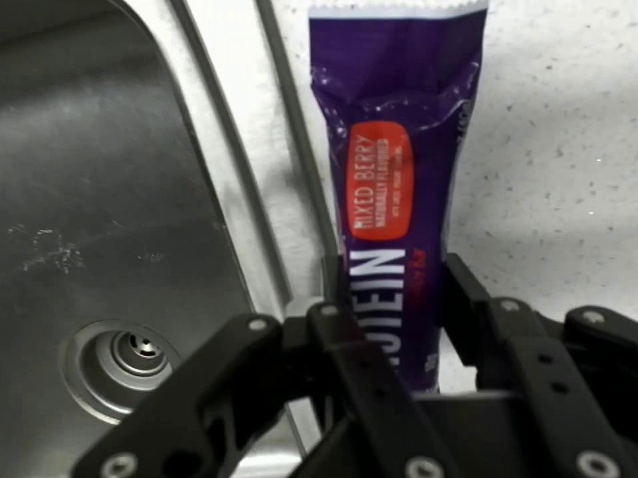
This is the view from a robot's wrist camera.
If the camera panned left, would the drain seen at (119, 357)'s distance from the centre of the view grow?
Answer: No
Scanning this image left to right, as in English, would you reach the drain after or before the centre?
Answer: Before
